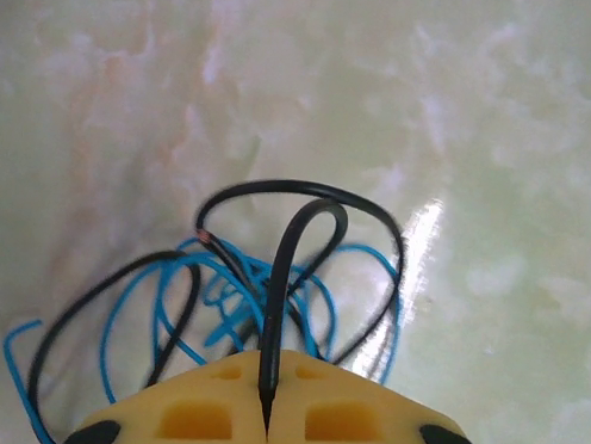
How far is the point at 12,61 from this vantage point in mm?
151

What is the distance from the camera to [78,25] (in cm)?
15.6

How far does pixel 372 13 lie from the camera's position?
7.16 inches

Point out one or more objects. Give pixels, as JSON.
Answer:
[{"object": "blue cable", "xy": [111, 322]}, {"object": "black cable", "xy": [371, 205]}]

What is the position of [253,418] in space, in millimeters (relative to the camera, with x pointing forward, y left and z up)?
(66, 6, -27)

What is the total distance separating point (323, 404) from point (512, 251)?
14.6 cm

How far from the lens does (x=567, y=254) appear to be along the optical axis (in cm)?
19.8

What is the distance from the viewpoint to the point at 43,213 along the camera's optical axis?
0.153 metres

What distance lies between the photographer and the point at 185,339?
0.162 meters

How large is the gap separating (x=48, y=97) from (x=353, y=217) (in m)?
0.117

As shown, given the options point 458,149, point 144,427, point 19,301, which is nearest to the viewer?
point 144,427

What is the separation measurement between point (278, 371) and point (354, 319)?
0.103 m

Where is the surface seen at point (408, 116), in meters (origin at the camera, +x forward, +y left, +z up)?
(0.184, -0.044, 0.041)

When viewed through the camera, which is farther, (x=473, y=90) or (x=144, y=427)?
(x=473, y=90)

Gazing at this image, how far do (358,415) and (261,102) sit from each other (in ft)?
0.408

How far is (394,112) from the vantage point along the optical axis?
0.599 feet

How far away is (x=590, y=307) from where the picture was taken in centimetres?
20.0

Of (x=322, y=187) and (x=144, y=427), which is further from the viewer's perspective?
(x=322, y=187)
